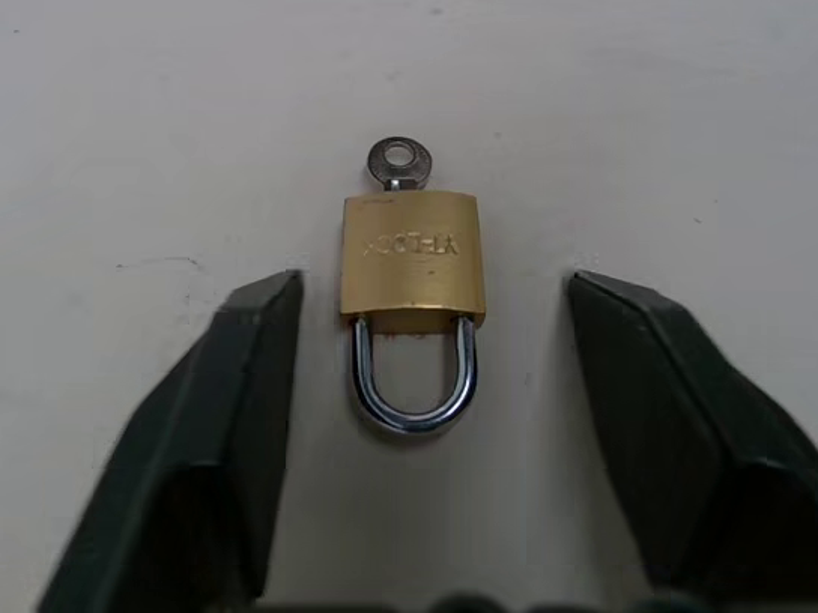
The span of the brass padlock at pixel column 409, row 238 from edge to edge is 2.2 cm.
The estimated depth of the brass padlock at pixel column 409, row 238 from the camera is 9.5 cm.
